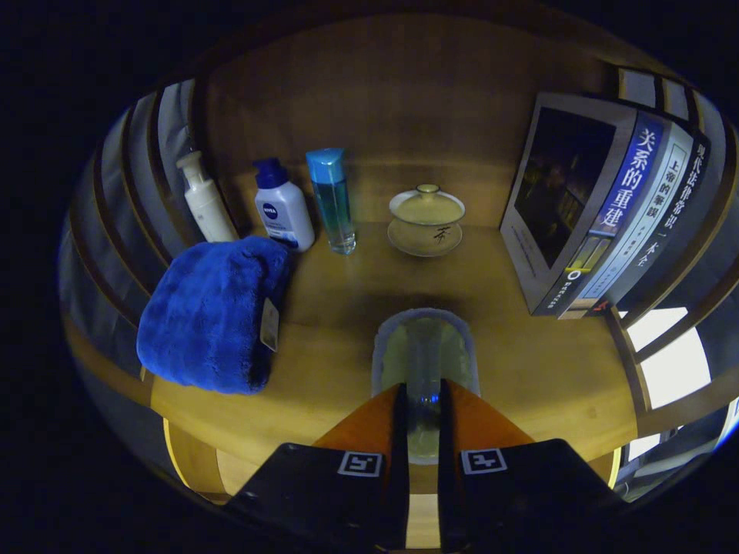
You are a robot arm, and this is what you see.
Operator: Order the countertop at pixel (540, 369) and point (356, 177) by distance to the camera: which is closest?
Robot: the countertop at pixel (540, 369)
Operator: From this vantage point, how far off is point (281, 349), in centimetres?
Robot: 23.3 cm
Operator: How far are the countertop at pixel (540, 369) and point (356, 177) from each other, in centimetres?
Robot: 34.0 cm
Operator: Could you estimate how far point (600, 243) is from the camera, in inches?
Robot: 5.1 in
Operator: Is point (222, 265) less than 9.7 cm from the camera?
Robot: no
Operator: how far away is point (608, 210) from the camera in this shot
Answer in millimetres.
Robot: 106 mm
